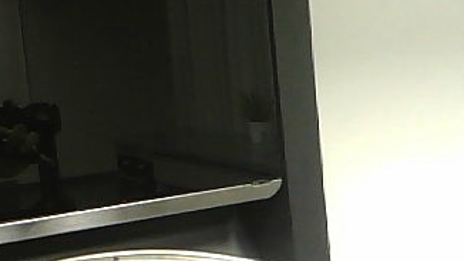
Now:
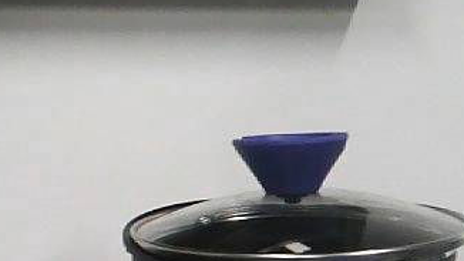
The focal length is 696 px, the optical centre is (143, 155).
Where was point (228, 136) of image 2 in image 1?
out of view
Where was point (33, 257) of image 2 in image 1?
out of view
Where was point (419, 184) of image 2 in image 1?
out of view
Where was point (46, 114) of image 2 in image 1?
out of view
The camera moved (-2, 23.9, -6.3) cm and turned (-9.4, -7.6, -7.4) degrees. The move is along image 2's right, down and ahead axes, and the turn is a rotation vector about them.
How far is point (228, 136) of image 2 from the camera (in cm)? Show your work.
In image 1: out of view, so can't triangulate
Depth by eye ≈ 63.7 cm
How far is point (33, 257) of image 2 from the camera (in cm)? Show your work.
In image 1: out of view, so can't triangulate
Depth by eye ≈ 61.1 cm
